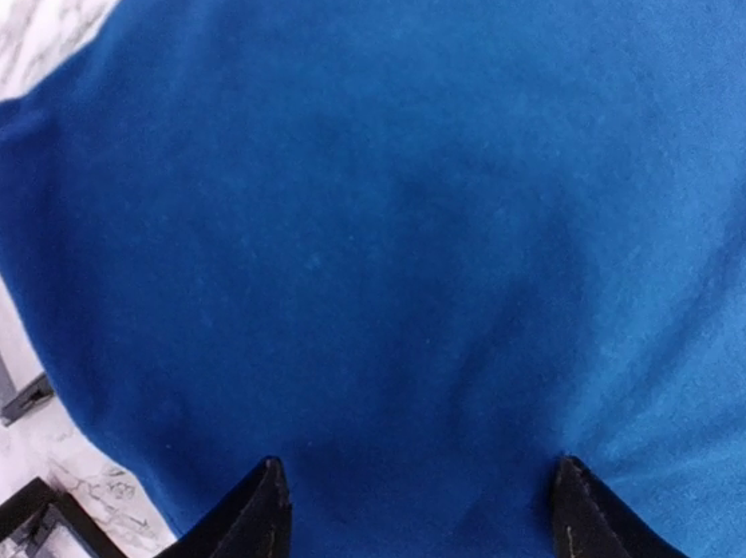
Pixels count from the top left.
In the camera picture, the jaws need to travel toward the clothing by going up.
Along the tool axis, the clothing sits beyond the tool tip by 2cm.
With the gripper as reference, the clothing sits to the right.
